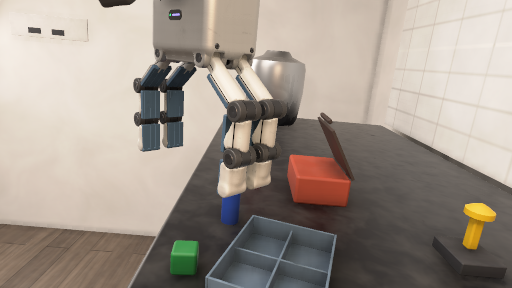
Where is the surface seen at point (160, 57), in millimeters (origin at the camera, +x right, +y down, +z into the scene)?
(-83, -75, 275)

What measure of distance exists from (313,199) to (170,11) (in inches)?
16.72

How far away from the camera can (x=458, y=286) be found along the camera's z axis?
1.295 feet

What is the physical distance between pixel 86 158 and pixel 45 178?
12.13 inches

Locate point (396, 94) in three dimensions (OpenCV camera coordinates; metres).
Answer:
(0.596, -0.210, 1.349)

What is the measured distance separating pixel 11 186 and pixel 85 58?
3.209 ft

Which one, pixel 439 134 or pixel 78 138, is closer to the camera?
pixel 439 134

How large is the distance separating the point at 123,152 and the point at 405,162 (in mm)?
1625

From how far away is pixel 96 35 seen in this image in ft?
5.855

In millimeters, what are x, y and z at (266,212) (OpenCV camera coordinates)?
(18, 117, 541)

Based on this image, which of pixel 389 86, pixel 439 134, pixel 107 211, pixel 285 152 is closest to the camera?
pixel 285 152

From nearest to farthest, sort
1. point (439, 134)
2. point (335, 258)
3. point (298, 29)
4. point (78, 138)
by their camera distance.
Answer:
point (335, 258), point (439, 134), point (298, 29), point (78, 138)

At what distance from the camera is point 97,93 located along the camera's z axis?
1.868 metres

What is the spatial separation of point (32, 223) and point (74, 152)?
0.599 metres

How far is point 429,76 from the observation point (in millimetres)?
1103

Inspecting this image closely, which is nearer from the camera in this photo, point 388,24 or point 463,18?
point 463,18

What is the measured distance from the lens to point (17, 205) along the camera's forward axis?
2.057m

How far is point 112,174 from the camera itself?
199.7 centimetres

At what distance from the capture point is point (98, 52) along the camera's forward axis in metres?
1.808

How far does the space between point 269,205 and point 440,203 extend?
0.361 m

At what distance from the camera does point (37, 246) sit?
1.895 meters

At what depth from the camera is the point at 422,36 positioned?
1175 millimetres
